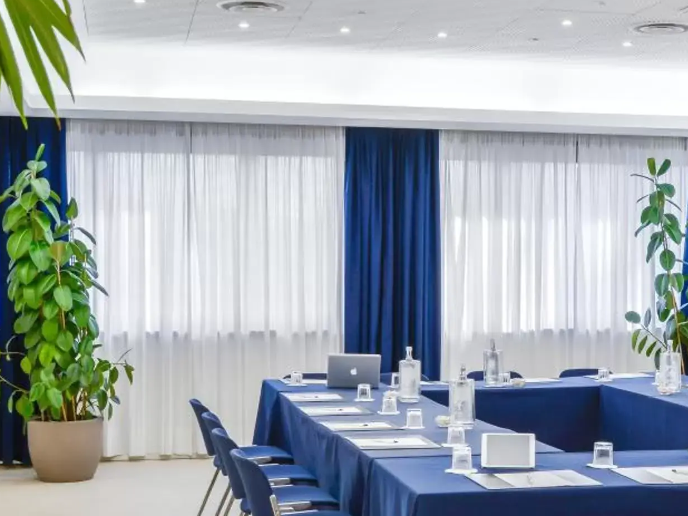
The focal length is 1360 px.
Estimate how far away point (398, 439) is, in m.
5.609
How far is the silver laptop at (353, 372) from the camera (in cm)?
804.7
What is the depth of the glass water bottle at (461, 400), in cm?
614.5
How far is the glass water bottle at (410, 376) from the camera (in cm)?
748.8
